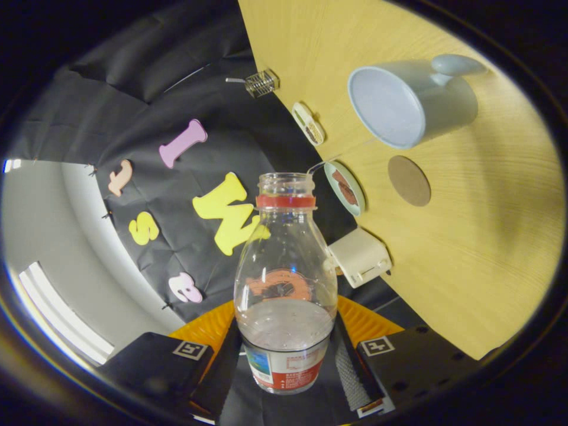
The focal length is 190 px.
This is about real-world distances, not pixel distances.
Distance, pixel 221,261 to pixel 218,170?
51.3 centimeters
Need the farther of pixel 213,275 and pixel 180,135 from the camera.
pixel 213,275
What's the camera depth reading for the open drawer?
I don't see any open drawer in this image.
